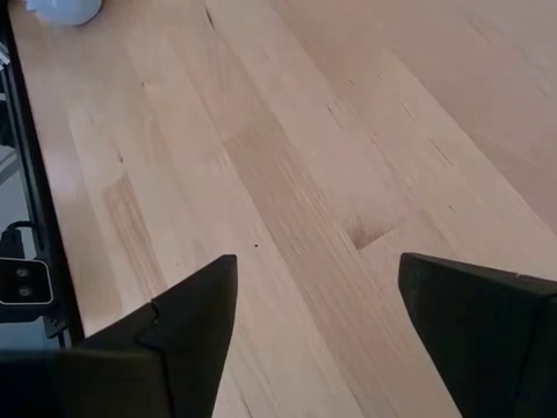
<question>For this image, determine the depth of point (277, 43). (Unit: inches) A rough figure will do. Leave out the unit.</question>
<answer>12</answer>
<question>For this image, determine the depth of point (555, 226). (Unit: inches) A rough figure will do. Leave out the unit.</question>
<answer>8</answer>
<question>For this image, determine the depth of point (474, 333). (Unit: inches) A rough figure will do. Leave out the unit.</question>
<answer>3</answer>
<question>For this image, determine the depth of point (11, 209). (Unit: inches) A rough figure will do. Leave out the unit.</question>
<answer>16</answer>
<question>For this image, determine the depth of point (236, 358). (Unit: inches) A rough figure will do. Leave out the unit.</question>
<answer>10</answer>
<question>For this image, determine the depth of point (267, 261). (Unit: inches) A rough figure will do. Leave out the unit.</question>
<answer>10</answer>
